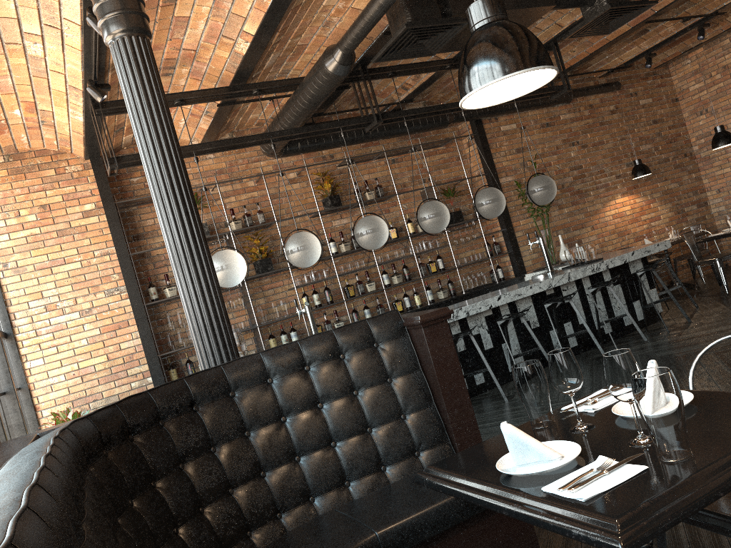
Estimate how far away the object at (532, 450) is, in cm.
172.1
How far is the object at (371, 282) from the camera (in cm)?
809.8
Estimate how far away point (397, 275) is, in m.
8.20
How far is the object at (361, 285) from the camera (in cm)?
805.2
